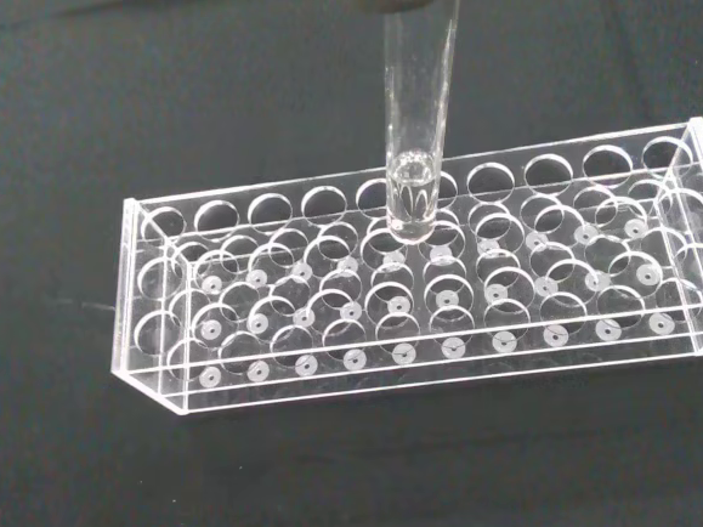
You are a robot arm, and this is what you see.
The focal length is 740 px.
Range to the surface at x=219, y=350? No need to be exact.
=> Roughly 0.36 metres from the viewpoint.
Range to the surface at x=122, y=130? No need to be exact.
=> Roughly 0.45 metres from the viewpoint.
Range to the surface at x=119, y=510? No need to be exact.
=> Roughly 0.35 metres from the viewpoint.
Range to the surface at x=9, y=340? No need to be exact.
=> Roughly 0.40 metres from the viewpoint.
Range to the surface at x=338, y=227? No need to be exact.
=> Roughly 0.34 metres from the viewpoint.
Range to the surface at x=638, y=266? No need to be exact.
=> Roughly 0.35 metres from the viewpoint.
